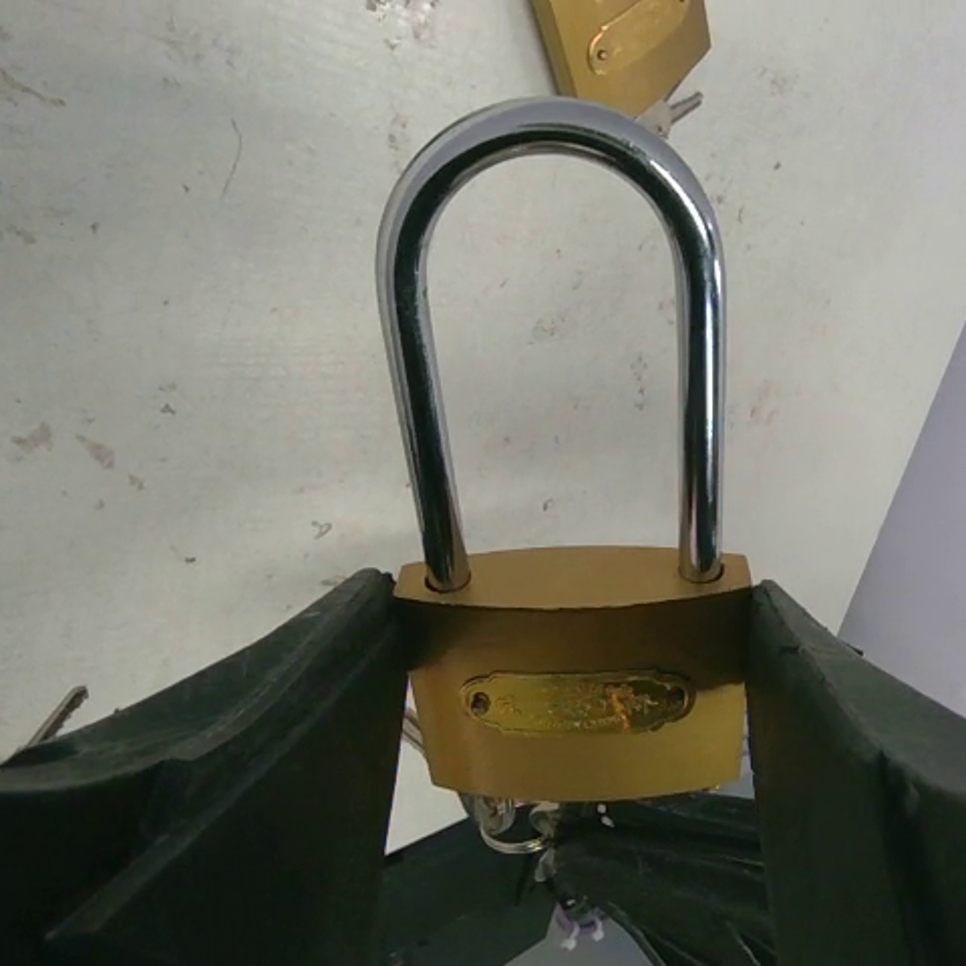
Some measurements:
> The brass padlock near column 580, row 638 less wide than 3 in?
Yes.
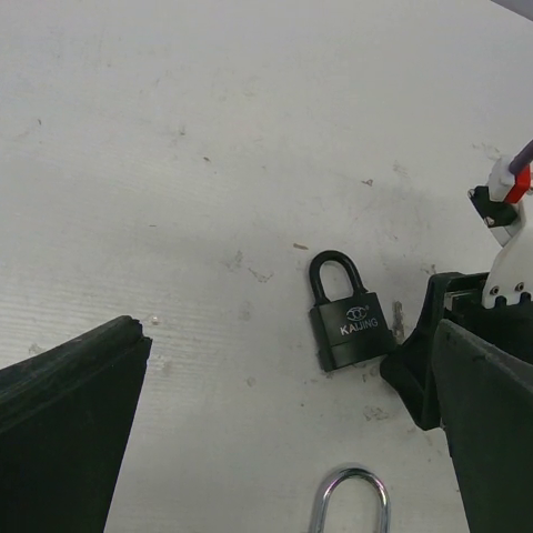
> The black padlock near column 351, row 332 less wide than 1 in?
No.
